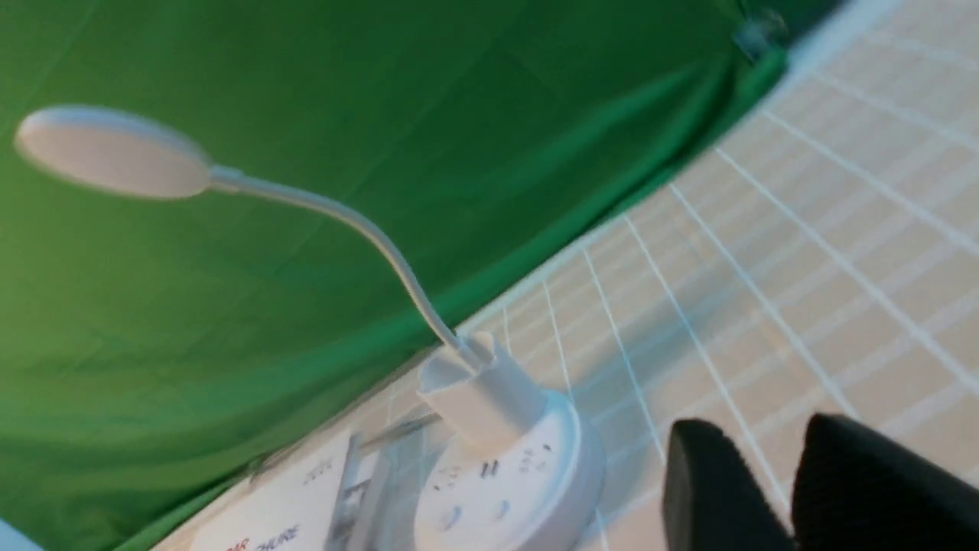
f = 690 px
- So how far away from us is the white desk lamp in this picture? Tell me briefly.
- Depth: 16.1 inches.
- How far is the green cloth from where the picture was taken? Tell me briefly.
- The camera is 27.6 inches from the green cloth.
